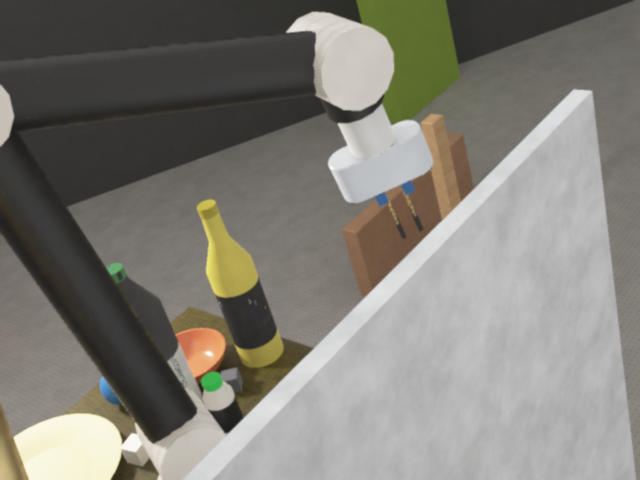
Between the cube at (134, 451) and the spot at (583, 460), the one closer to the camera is the spot at (583, 460).
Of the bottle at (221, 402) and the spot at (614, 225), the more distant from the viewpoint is the spot at (614, 225).
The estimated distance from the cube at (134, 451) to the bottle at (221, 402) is 0.16 m.
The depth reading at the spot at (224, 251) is 1.44 m.
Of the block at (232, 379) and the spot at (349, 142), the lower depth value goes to the spot at (349, 142).
